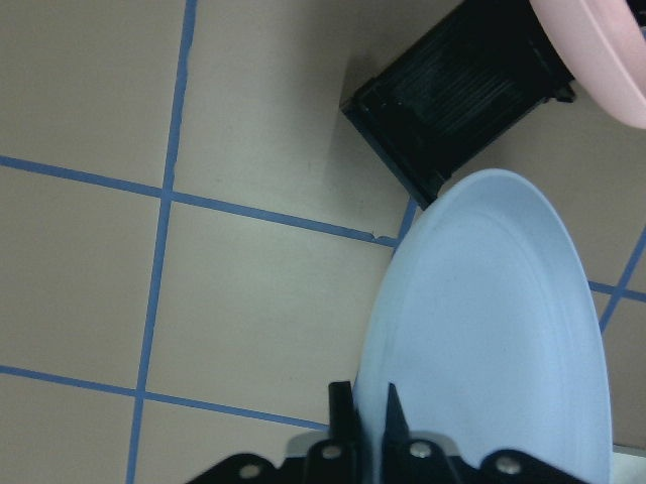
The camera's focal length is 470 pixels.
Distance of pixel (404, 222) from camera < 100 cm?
Yes.
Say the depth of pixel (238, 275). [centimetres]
Approx. 48.0 cm.
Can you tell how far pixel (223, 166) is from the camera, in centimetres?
Approx. 44.5 cm.
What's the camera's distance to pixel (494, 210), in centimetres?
Approx. 21.1 cm.
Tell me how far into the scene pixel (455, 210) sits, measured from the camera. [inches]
Approx. 7.6 in.
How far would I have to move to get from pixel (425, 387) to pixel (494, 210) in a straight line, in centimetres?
Approx. 8.5 cm.
